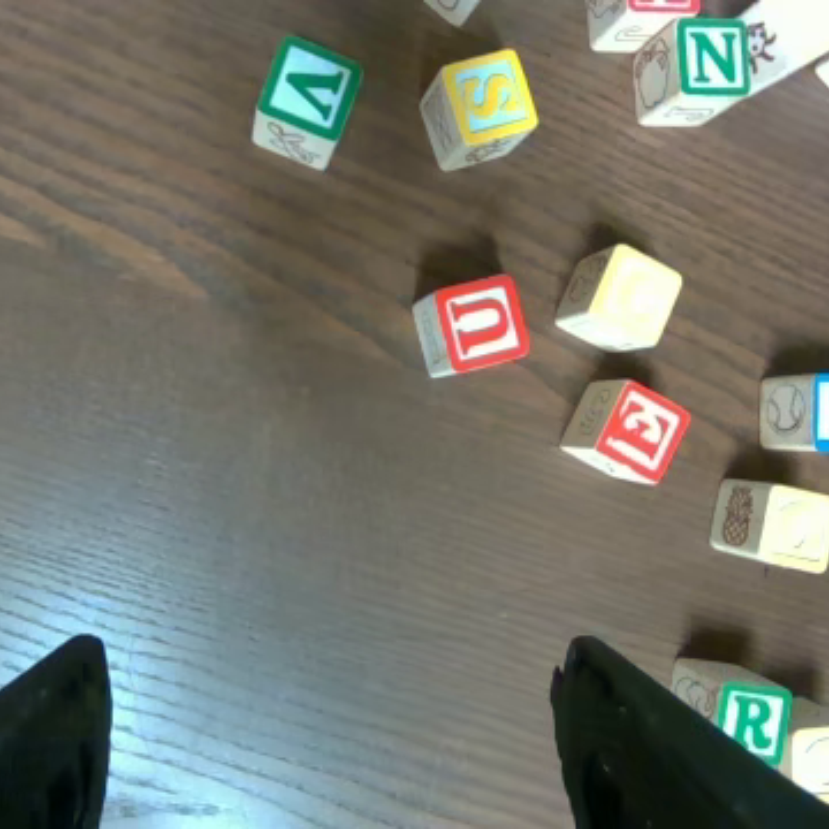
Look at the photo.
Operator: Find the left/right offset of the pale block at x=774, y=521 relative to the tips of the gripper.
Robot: Roughly 170 millimetres right.
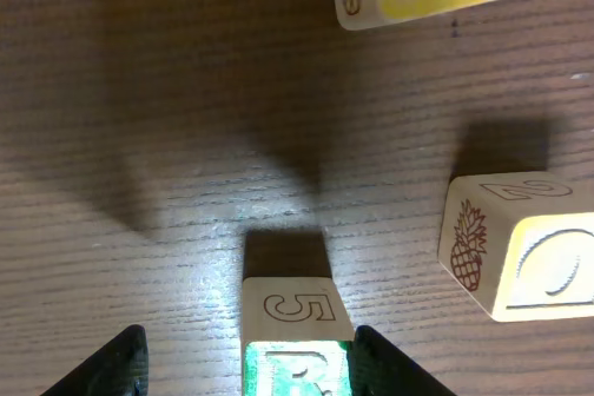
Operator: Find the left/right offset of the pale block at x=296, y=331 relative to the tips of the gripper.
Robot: Roughly 14 millimetres right.
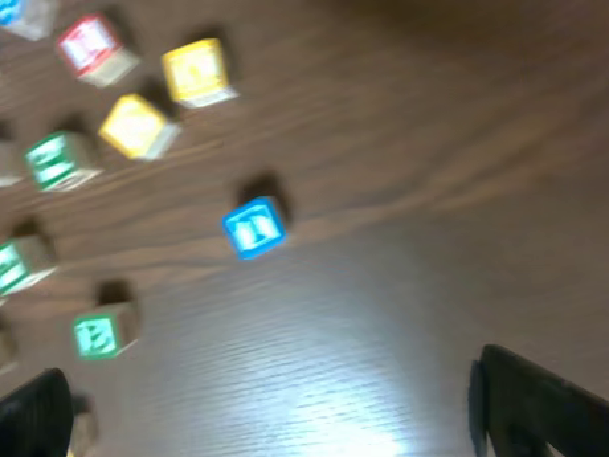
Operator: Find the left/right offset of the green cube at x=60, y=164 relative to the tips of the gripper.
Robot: Roughly 135 millimetres left.
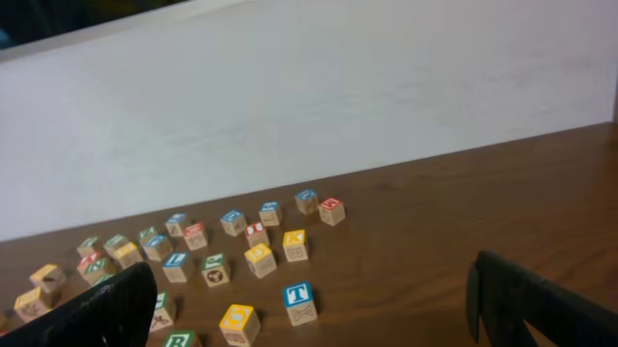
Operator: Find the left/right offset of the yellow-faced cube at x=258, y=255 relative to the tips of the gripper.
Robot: Roughly 66 millimetres left.
